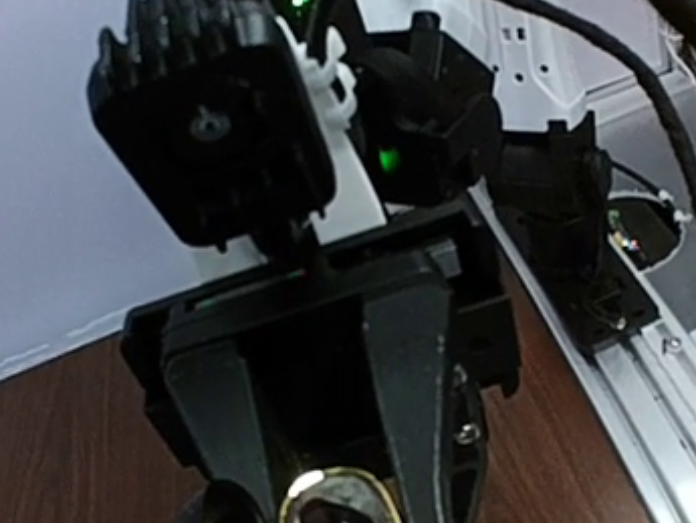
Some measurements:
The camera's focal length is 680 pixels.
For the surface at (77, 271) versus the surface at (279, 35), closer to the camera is the surface at (279, 35).
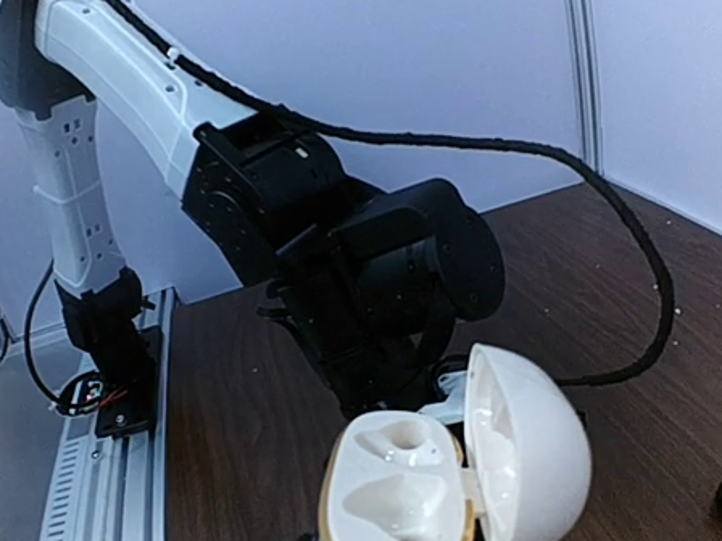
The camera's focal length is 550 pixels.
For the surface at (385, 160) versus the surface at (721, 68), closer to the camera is the surface at (721, 68).
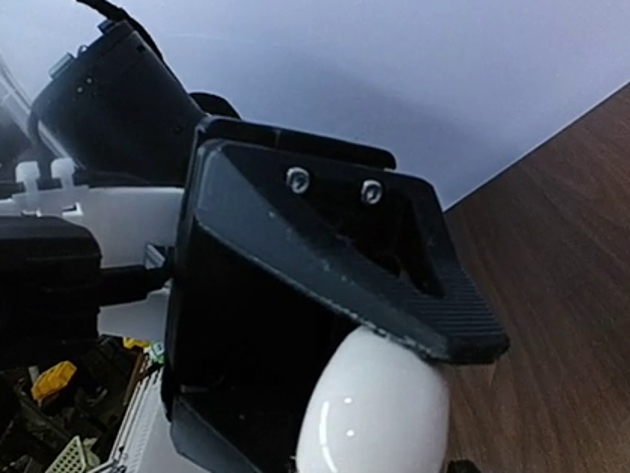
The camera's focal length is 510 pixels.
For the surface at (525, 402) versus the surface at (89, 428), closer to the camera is the surface at (525, 402).
